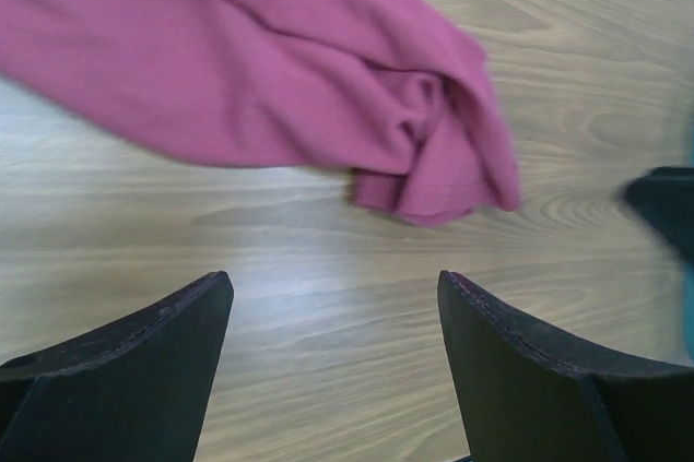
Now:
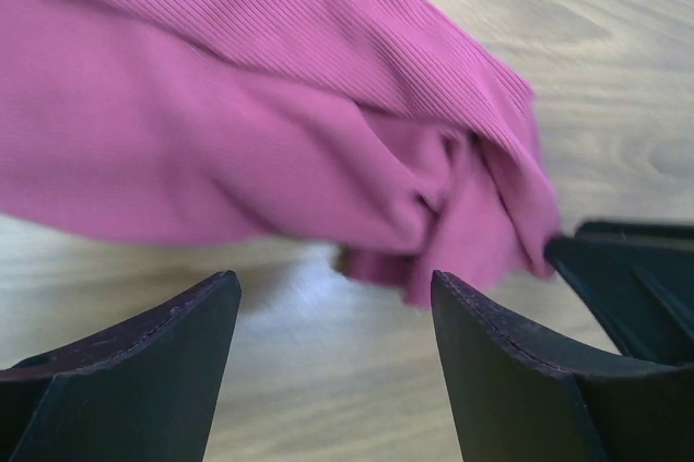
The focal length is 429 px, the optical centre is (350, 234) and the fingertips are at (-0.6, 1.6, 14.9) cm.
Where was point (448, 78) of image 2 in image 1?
[425, 39]
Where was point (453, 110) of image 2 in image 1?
[429, 62]
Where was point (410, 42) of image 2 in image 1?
[397, 14]
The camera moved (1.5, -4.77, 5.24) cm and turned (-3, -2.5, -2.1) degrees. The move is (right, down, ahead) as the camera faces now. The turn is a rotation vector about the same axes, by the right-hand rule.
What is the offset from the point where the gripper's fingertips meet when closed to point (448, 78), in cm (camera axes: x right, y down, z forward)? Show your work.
Same point in image 1: (425, 39)
Lens distortion: small
With the camera's turn undone = (425, 39) rotated by (3, 2.5, 2.1) degrees = (454, 13)
Disparity in y = 13 - 78 = -65 px
Pixels from centre = 13 - 234 = -221 px
Depth = (focal length * move down - pixels from centre * move ahead) / disparity = (429 * (-4.77) - (-221) * 5.24) / (-65) = (-2046.33 - (-1158.04)) / (-65) = -888.29 / (-65) = 13.7 cm
Right of the camera = (x - centre x) * depth / focal length = (448 - 350) * 13.7 / 429 = 3.1 cm
Down from the camera = (y - centre y) * depth / focal length = (78 - 234) * 13.7 / 429 = -5.0 cm
Offset = (right, down, depth) - fingertips = (3.1, -5.0, 13.7) - (-0.6, 1.6, 14.9) = (3.7, -6.6, -1.2) cm
Would the fingertips close on that exact spot? no
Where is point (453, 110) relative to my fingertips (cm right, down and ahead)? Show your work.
Same point in image 1: (429, 62)
Lens distortion: small
With the camera's turn undone = (429, 62) rotated by (3, 2.5, 2.1) degrees = (457, 37)
Disparity in y = 37 - 110 = -73 px
Pixels from centre = 37 - 234 = -197 px
Depth = (focal length * move down - pixels from centre * move ahead) / disparity = (429 * (-4.77) - (-197) * 5.24) / (-73) = (-2046.33 - (-1032.28)) / (-73) = -1014.05 / (-73) = 13.9 cm
Right of the camera = (x - centre x) * depth / focal length = (453 - 350) * 13.9 / 429 = 3.3 cm
Down from the camera = (y - centre y) * depth / focal length = (110 - 234) * 13.9 / 429 = -4.0 cm
Offset = (right, down, depth) - fingertips = (3.3, -4.0, 13.9) - (-0.6, 1.6, 14.9) = (3.9, -5.6, -1.0) cm
Would the fingertips close on that exact spot? no
